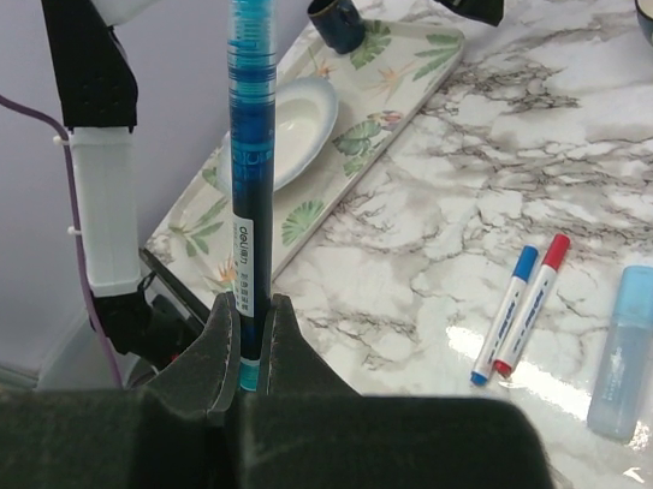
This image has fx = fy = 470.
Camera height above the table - 382 millimeters.
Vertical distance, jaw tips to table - 282 millimeters.
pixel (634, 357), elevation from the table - 16 millimeters.
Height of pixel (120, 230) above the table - 180 millimeters.
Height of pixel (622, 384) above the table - 17 millimeters.
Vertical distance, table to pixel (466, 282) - 0 millimeters.
